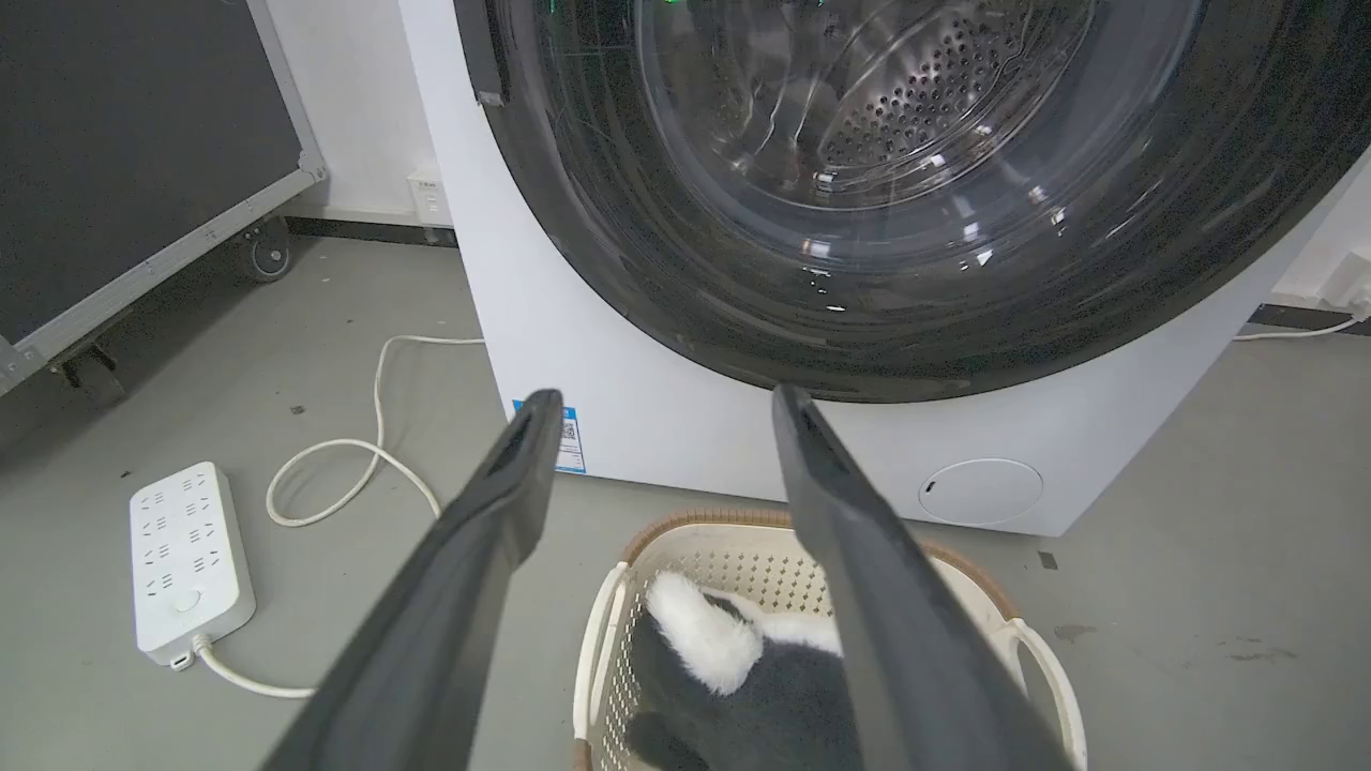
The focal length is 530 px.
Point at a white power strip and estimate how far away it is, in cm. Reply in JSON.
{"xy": [193, 587], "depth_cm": 49.9}
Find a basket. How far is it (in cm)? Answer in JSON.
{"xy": [735, 549], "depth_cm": 43.8}
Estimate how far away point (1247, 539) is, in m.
0.575
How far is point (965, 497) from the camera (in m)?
0.527
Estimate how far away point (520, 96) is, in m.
0.314
